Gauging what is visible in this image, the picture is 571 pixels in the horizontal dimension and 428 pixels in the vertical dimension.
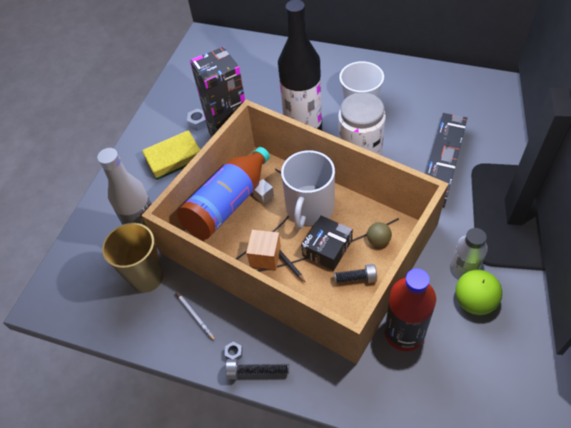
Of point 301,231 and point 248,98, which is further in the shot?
point 248,98

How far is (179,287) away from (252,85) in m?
0.502

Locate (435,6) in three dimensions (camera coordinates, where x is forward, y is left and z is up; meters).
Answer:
(1.191, -0.308, 0.425)

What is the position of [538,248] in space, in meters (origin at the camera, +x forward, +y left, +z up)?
(0.983, -0.428, -0.059)

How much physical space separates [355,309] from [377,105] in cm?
35.0

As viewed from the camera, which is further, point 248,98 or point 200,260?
point 248,98

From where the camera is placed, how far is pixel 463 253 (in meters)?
0.912

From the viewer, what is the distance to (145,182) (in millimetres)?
1138

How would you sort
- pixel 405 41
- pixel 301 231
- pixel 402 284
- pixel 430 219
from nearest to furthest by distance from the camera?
pixel 402 284, pixel 430 219, pixel 301 231, pixel 405 41

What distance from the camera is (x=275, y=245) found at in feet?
3.193

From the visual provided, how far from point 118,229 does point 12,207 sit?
58.76 inches

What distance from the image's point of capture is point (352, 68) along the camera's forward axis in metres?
1.162

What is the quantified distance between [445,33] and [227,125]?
0.533 metres

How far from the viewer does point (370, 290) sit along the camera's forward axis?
0.969 metres

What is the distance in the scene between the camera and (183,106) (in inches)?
49.23

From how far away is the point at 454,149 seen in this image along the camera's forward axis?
3.546ft

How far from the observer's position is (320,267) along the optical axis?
3.282ft

